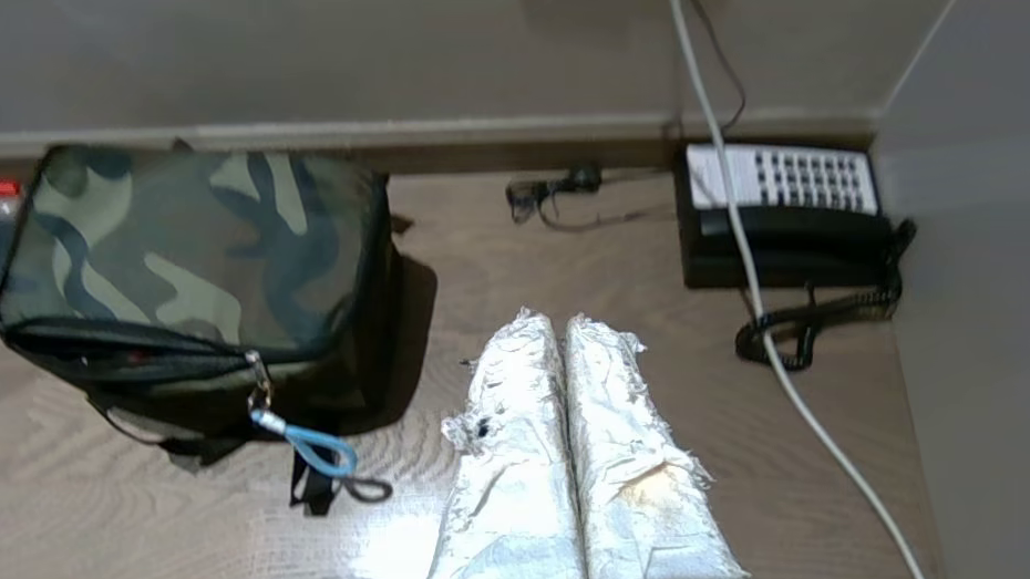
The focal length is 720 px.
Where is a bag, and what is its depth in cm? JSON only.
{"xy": [196, 282], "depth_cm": 59.6}
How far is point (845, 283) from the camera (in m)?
0.74
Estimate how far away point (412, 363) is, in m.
0.75
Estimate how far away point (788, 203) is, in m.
0.74
